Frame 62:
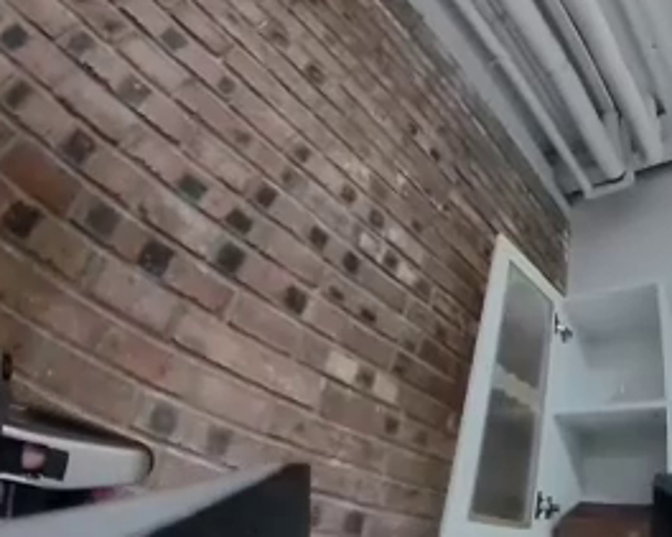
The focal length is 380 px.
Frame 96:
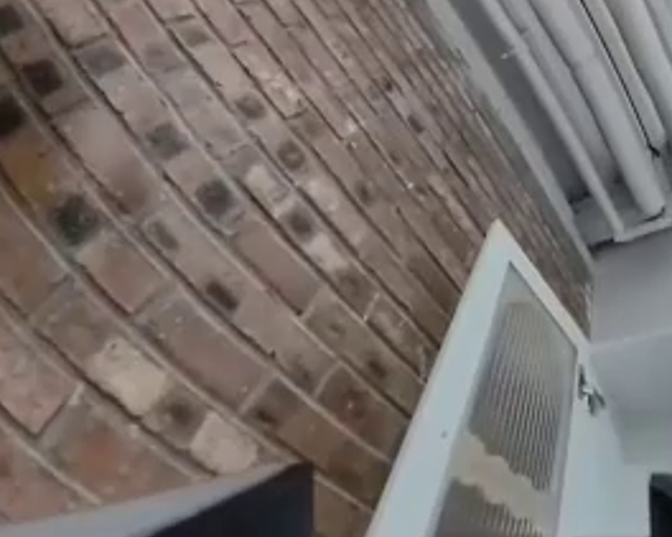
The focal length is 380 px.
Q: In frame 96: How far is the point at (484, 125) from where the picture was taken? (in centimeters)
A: 87.4 cm
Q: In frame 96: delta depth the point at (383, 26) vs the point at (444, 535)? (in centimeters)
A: 43.6 cm
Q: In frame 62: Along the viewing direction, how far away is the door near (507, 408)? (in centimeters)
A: 67.8 cm
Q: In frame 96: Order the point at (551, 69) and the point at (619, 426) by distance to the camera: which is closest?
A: the point at (619, 426)
